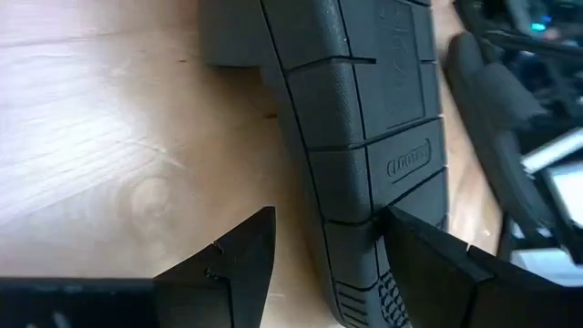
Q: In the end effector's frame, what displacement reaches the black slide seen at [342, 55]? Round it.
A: Seen from the gripper's frame, the fingertips reach the black slide seen at [342, 55] by moving 1 centimetre right, 6 centimetres up and 0 centimetres forward.
